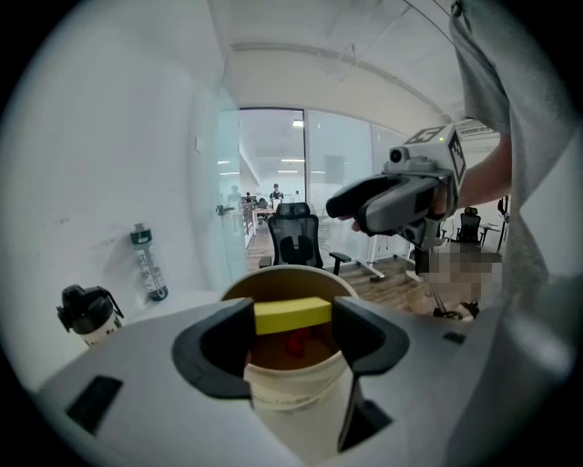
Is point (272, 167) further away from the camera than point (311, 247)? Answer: Yes.
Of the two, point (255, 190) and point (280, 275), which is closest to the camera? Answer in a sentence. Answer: Out of point (255, 190) and point (280, 275), closest to the camera is point (280, 275).
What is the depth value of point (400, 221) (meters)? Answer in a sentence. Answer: In this image, the depth of point (400, 221) is roughly 0.10 metres.
